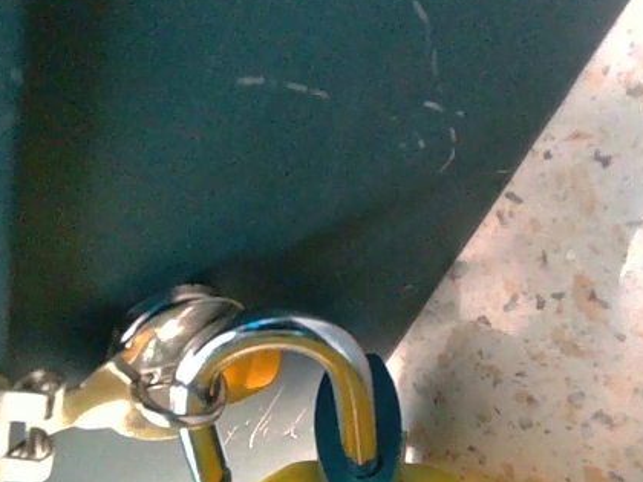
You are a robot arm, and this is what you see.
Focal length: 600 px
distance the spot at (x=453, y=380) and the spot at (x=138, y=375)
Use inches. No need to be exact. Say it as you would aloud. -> two inches
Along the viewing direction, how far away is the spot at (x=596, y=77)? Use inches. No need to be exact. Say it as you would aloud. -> three inches
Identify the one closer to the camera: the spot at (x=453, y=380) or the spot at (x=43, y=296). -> the spot at (x=43, y=296)
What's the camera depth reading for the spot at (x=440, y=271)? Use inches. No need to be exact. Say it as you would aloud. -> three inches
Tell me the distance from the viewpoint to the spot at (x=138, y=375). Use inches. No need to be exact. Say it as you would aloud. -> three inches
